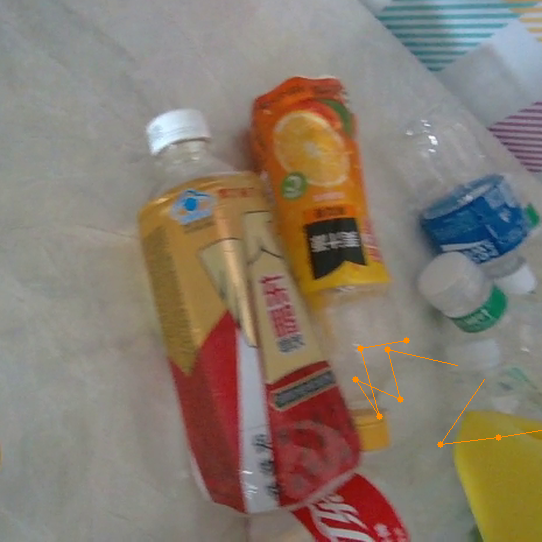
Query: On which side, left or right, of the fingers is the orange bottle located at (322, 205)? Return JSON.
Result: {"answer": "right"}
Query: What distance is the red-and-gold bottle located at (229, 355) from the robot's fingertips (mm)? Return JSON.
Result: {"answer_mm": 90}
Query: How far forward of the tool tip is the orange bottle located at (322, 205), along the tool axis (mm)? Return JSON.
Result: {"answer_mm": 162}
